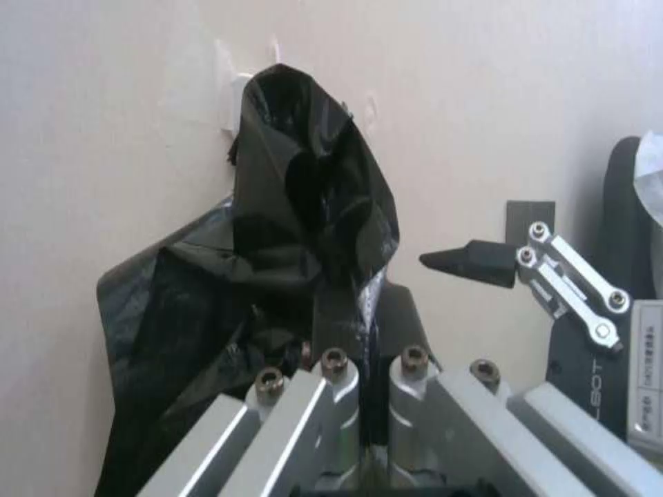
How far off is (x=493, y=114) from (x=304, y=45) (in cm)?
34.8

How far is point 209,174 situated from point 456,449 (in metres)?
0.291

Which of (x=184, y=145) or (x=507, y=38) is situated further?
(x=507, y=38)

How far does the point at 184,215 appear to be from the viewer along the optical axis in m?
0.307

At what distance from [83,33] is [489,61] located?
0.533 metres

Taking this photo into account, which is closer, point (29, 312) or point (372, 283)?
point (372, 283)

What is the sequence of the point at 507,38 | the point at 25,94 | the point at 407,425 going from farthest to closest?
the point at 507,38, the point at 25,94, the point at 407,425

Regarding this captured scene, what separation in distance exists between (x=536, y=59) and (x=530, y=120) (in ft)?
0.277

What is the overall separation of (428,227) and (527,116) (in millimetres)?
290

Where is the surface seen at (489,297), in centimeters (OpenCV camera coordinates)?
(27.2, 5.9, 57.3)

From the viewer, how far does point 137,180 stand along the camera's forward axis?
0.285 metres

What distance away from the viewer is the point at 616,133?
0.801 m

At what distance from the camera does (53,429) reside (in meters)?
0.265

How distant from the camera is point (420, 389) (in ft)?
0.312

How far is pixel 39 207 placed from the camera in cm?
25.3

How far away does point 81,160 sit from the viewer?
0.265m

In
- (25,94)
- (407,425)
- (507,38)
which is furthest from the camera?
(507,38)

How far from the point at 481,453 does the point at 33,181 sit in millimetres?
321

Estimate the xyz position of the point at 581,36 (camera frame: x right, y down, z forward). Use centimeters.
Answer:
(51.8, -33.3, 68.3)

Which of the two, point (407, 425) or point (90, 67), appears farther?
point (90, 67)

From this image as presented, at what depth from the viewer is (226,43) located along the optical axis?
31.7 cm

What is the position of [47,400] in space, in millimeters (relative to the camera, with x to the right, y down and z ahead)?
(-223, 88, 262)

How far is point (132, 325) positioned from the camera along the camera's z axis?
0.225 m
